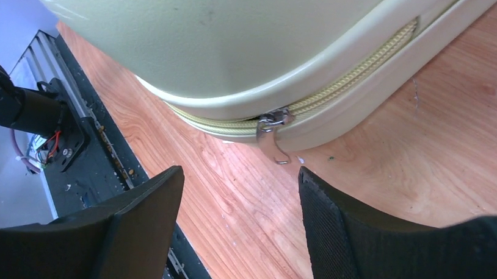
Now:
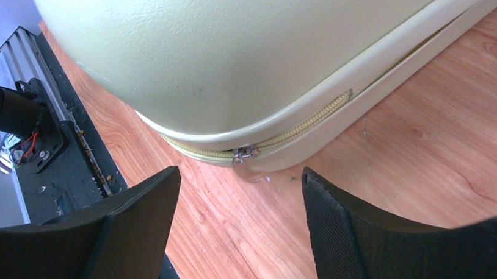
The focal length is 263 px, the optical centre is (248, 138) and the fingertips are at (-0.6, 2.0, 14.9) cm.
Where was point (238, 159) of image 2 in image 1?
[264, 128]
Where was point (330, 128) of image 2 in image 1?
[379, 85]
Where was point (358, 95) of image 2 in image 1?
[423, 30]
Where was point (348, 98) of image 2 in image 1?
[412, 34]
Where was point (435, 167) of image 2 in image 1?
out of view
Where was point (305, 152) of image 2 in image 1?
[344, 124]
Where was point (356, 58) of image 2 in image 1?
out of view
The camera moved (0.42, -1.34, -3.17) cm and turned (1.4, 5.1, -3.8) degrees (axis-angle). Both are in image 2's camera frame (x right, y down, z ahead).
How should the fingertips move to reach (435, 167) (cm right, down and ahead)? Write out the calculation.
Match in image 1: out of view, so can't triangulate
Estimated depth ≈ 21.4 cm
Right of the camera ≈ 15.4 cm
Down from the camera ≈ 2.5 cm
From the fingertips = (right, down, depth) - fingertips = (15.4, 2.5, 21.4) - (-0.6, 2.0, 14.9) = (16.0, 0.5, 6.5) cm
Between the fingers? no
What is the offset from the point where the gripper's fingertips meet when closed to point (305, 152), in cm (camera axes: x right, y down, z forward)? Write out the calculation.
Match in image 1: (344, 124)
Lens distortion: small
Without the rotation = (344, 124) rotated by (-1.4, -5.1, 3.8) degrees = (319, 136)
Parallax in y = 136 - 152 = -16 px
Pixels from centre = 136 - 138 = -2 px
Depth = (focal length · move down - pixels from centre · move ahead) / parallax = (263 · (-1.34) - (-2) · (-3.17)) / (-16) = (-352.42 - 6.34) / (-16) = -358.76 / (-16) = 22.4 cm
Right of the camera = (x - centre x) · depth / focal length = (305 - 248) · 22.4 / 263 = 4.9 cm
Down from the camera = (y - centre y) · depth / focal length = (152 - 138) · 22.4 / 263 = 1.2 cm
From the fingertips = (right, down, depth) - fingertips = (4.9, 1.2, 22.4) - (-0.6, 2.0, 14.9) = (5.5, -0.8, 7.5) cm
Between the fingers? no
